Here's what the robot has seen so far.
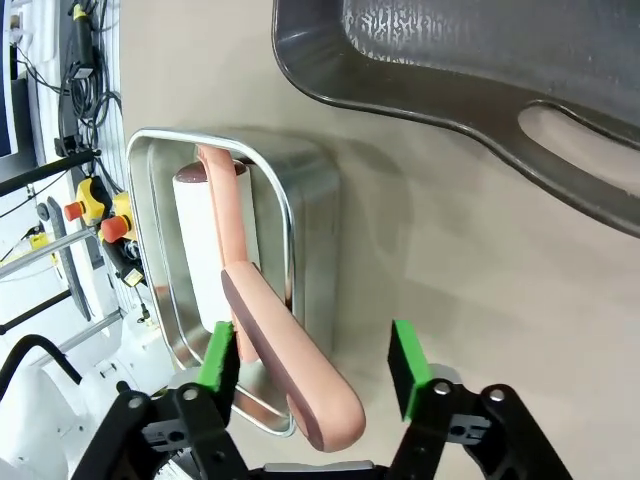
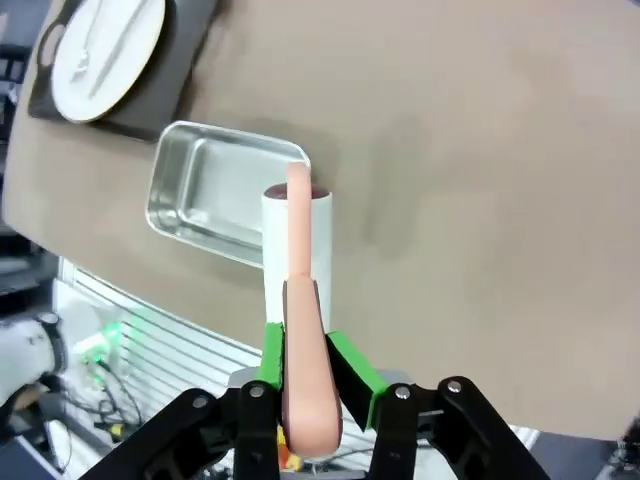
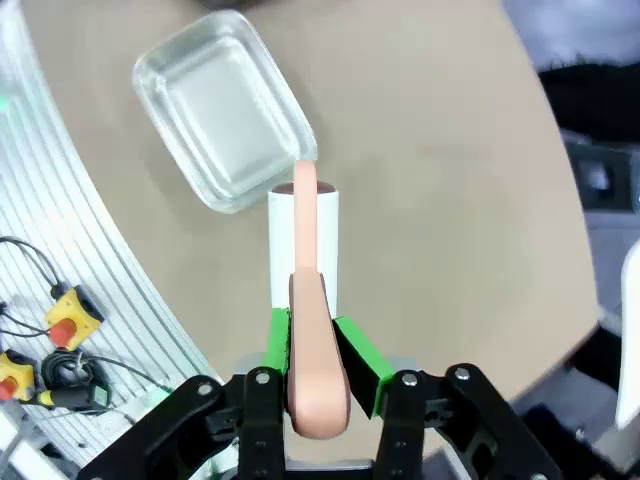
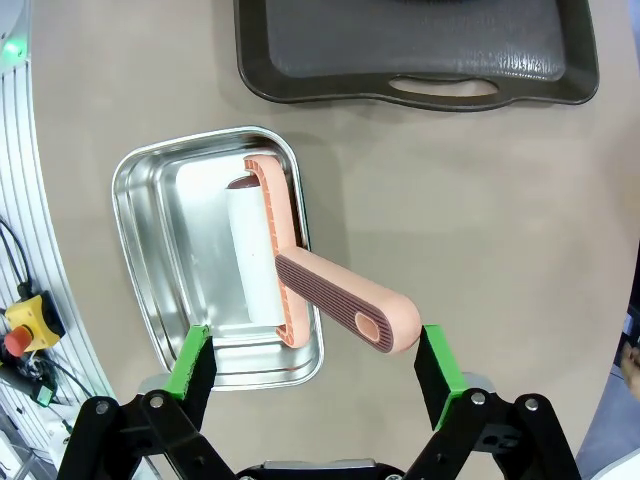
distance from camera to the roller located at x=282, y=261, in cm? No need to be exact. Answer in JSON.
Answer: {"estimate_cm": 21}
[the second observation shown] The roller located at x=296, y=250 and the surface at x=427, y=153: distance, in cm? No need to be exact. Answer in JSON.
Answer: {"estimate_cm": 24}
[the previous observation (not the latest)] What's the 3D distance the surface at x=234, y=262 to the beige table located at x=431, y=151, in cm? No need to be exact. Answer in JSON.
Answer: {"estimate_cm": 27}
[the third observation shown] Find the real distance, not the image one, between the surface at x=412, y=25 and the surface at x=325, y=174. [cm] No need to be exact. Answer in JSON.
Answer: {"estimate_cm": 22}
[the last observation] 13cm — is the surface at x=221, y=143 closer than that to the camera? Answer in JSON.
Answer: {"estimate": false}
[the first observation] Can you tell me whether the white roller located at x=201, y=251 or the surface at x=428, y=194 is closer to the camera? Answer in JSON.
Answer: {"estimate": "surface at x=428, y=194"}
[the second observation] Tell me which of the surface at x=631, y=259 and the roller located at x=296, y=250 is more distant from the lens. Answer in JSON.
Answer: {"estimate": "surface at x=631, y=259"}
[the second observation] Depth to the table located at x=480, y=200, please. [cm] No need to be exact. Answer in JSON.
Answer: {"estimate_cm": 35}
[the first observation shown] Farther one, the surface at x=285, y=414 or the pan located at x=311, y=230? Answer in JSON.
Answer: {"estimate": "surface at x=285, y=414"}
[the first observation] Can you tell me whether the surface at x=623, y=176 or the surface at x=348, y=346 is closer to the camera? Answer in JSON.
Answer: {"estimate": "surface at x=623, y=176"}
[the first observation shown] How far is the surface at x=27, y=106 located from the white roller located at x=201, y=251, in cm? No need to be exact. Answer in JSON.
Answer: {"estimate_cm": 106}
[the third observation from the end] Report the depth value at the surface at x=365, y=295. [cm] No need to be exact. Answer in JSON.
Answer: {"estimate_cm": 39}
